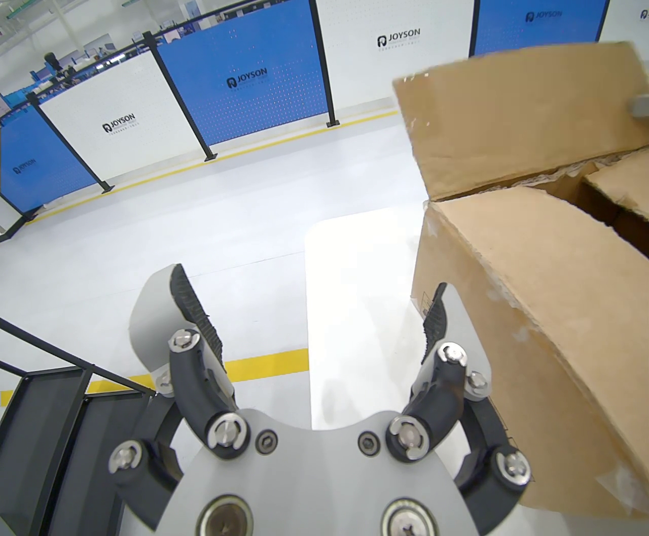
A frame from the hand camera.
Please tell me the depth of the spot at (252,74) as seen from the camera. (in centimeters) 219.0 cm
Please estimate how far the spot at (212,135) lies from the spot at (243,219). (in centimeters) 145.2 cm
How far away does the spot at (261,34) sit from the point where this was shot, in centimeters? 198.1 cm
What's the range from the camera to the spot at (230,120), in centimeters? 245.9 cm
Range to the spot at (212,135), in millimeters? 2532 mm
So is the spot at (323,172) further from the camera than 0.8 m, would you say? yes
